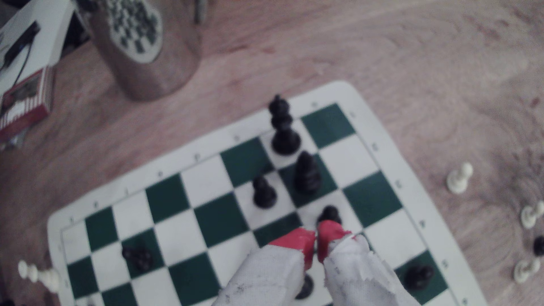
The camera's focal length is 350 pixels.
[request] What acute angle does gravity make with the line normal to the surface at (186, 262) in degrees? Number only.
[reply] 0
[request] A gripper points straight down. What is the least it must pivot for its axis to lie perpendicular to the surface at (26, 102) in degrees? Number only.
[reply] 4
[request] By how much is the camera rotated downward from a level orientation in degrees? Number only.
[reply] 60
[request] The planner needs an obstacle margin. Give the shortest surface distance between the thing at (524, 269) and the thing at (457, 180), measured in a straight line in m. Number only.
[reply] 0.084
